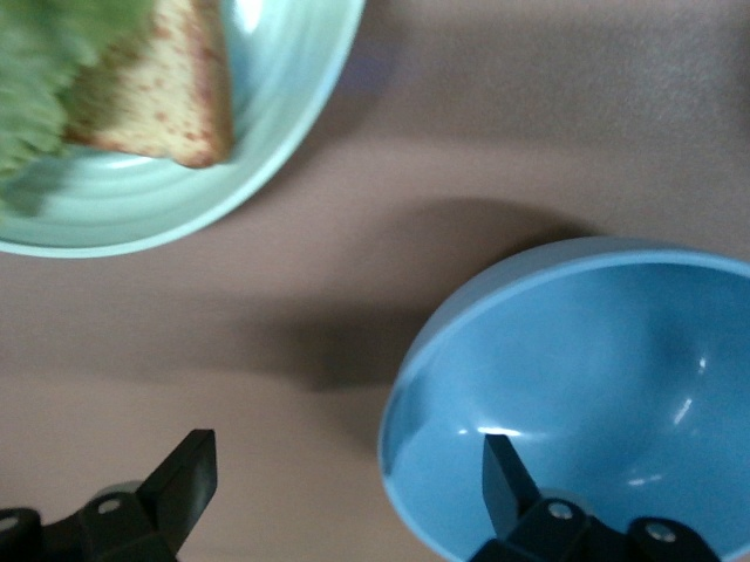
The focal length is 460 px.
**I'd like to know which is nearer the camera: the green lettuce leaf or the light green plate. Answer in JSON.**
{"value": "green lettuce leaf"}

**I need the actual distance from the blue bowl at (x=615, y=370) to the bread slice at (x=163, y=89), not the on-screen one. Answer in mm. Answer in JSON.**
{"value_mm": 183}

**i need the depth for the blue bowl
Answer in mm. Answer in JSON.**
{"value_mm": 179}

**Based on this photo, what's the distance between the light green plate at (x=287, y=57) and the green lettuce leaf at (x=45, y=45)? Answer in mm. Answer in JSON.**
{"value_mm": 58}

